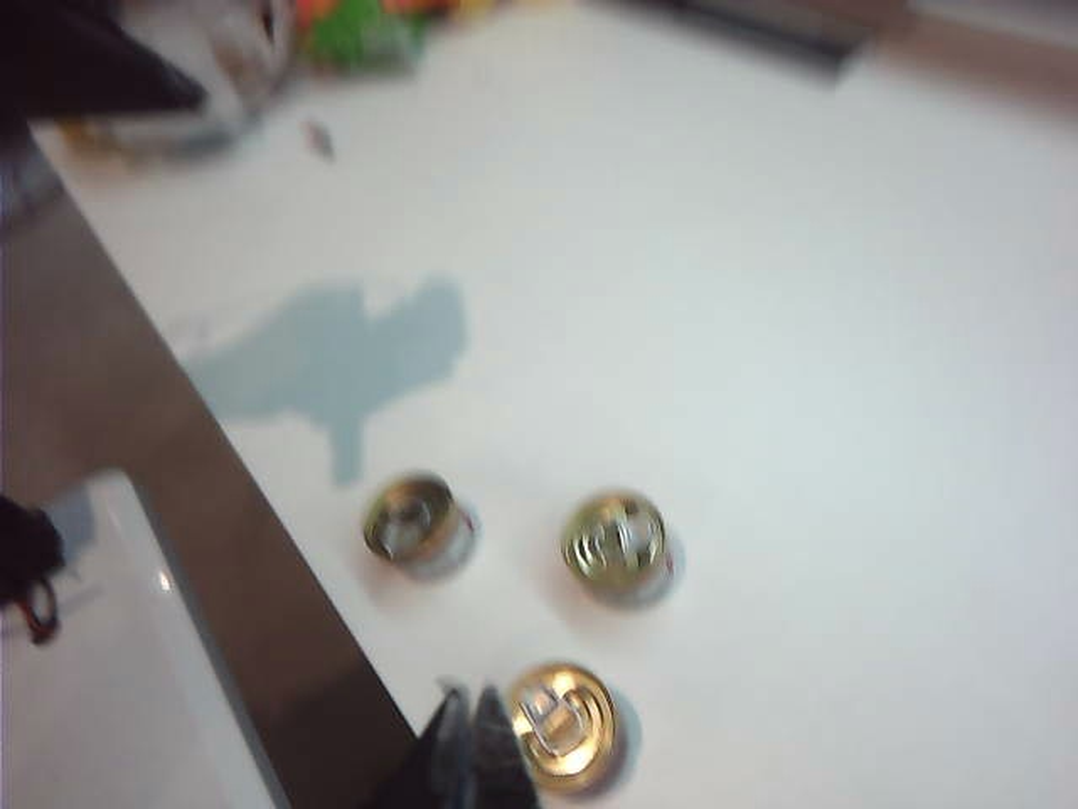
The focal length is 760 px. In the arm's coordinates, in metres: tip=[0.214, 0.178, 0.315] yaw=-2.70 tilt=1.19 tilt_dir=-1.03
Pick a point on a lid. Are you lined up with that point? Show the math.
Lid: at (565, 727)
Spot straight below the gripper: below the picture
Error right in the picture ≈ -0.045 m
Error up in the picture ≈ 0.055 m
Picture right, in the arm's axes = (cos(yaw), sin(yaw)) = (cos(-2.70), sin(-2.70)) = (-0.904, -0.427)
Picture up, in the arm's axes = (-sin(yaw), cos(yaw)) = (0.427, -0.904)
Move = error right · picture right + error up · picture up = -0.045 · (-0.904, -0.427) + 0.055 · (0.427, -0.904) = (0.064, -0.031) m
Target = tip + move = (0.214, 0.178) + (0.064, -0.031) = (0.278, 0.147) m
Length of the move = √(0.064² + (-0.031)²) = 0.071 m
Lined up (within 0.02 m)? 0.071 ≥ 0.02, so no
